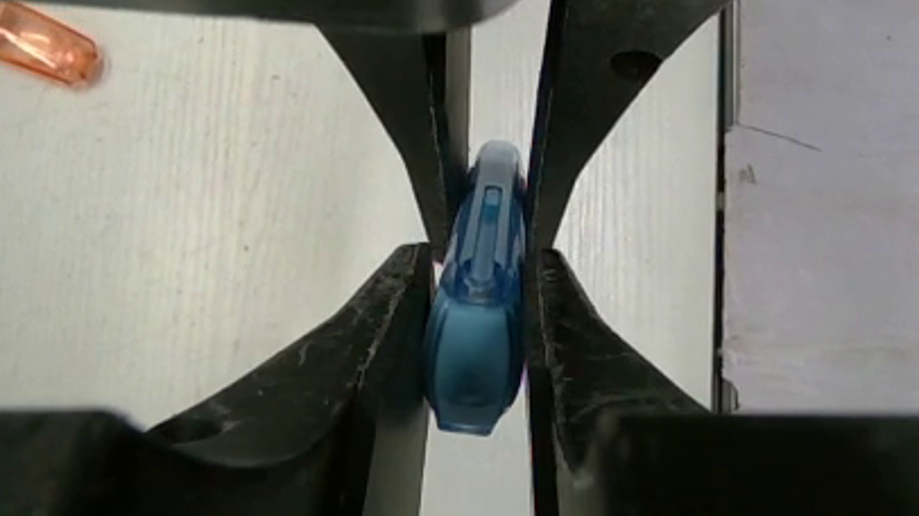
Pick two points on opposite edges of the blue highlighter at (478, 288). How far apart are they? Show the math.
Physical size ~ 1.2 cm
Edge pixels: (435, 288), (521, 288)
Size in the image = 521 - 435 = 86 px
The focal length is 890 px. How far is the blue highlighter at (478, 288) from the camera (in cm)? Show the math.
Depth = focal length * physical size / size in the image = 890 * 1.2 / 86 = 12.4 cm
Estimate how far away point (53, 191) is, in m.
0.34
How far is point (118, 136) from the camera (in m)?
0.35
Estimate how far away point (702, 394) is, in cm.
37.8
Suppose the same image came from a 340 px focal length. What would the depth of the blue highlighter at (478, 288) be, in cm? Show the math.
Depth = focal length * physical size / size in the image = 340 * 1.2 / 86 = 4.7 cm
